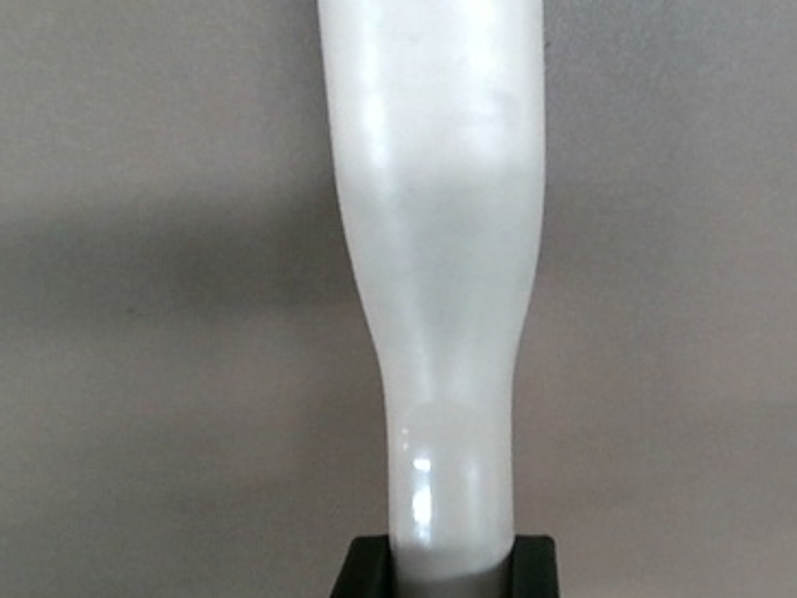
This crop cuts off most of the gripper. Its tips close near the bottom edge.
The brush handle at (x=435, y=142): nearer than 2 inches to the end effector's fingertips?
Nope.

